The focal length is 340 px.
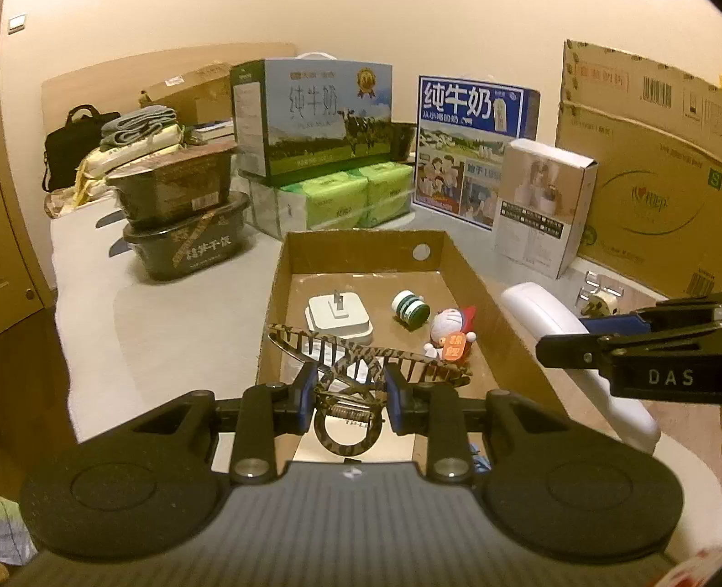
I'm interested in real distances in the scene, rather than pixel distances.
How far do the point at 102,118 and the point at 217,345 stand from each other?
4.055ft

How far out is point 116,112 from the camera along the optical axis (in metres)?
0.944

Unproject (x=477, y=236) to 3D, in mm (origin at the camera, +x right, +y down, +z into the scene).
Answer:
(211, -102, 584)

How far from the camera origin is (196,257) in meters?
0.454

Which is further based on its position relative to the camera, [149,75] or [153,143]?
[149,75]

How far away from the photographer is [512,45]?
87.2 centimetres

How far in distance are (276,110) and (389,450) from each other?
44.9 centimetres

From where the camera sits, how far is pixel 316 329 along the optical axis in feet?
1.079

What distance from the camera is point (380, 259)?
455mm

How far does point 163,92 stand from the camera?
0.978 meters

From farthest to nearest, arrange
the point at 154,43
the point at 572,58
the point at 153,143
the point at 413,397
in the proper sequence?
the point at 154,43, the point at 153,143, the point at 572,58, the point at 413,397

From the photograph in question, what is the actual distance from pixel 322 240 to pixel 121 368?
0.292 metres

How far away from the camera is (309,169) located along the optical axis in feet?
1.700

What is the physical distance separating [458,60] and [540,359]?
4.266 feet

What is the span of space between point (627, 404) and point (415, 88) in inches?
56.28

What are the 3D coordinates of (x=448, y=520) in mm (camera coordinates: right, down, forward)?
(15, 38, 47)

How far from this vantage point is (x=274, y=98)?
1.367 ft

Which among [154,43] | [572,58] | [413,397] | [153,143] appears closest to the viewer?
[413,397]

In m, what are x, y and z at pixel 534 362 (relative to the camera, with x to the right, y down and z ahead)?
(0.139, 0.056, 0.244)

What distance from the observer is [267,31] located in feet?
4.376

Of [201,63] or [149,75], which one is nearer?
[149,75]

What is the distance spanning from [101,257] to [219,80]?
3.178 feet
